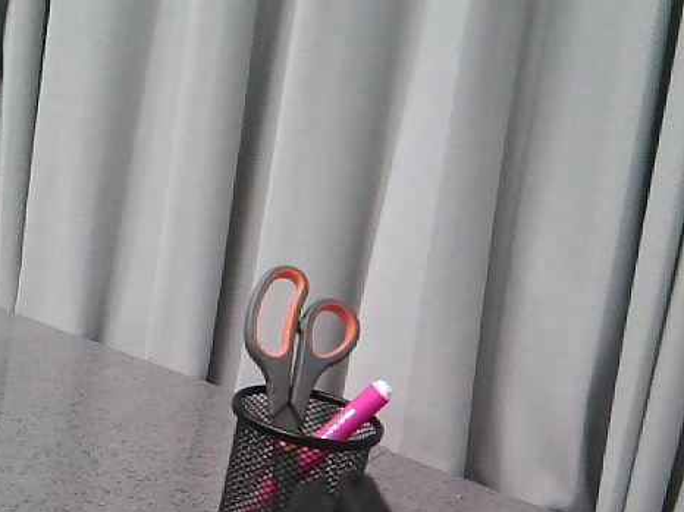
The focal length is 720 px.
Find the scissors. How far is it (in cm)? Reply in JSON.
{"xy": [295, 360], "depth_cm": 46.1}
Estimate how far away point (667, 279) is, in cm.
59.0
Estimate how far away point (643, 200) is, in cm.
60.2
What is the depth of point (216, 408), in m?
0.680
